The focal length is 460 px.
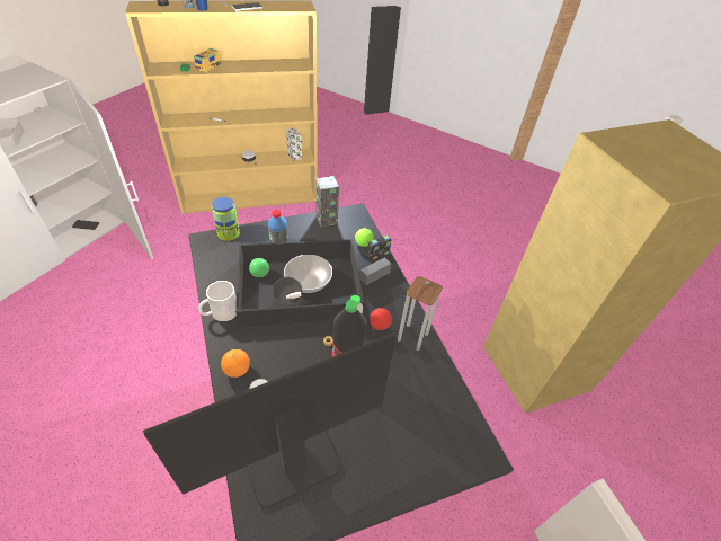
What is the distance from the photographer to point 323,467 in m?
1.168

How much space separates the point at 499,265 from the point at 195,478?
2250 millimetres

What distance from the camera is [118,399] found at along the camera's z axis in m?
2.079

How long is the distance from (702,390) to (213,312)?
7.832 ft

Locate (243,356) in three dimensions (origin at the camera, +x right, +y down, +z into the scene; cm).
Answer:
(-33.3, 24.6, 131.2)

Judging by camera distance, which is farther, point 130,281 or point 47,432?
point 130,281

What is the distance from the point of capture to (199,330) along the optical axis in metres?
2.362

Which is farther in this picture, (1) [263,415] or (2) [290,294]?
(2) [290,294]

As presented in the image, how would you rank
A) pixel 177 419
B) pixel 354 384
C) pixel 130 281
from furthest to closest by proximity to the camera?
1. pixel 130 281
2. pixel 354 384
3. pixel 177 419

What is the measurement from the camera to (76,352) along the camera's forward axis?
223.1cm

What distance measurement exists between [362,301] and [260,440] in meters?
0.574

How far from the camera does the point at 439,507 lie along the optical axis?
6.066 feet

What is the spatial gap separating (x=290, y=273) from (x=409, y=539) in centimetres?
112.2

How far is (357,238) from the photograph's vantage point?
171.6 cm

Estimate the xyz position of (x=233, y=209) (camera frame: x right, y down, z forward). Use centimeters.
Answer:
(-45.6, -22.1, 165.1)

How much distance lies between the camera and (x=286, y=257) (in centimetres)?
168.0

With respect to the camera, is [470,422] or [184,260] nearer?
[470,422]

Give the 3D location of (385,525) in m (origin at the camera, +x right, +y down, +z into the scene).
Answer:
(0.099, 0.995, 1.791)

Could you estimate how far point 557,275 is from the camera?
1.749 metres

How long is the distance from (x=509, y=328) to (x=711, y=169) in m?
1.003

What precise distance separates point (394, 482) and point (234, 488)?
0.397 meters

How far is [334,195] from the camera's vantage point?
172.0cm

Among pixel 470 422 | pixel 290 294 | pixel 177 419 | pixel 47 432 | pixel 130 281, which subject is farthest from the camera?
pixel 130 281
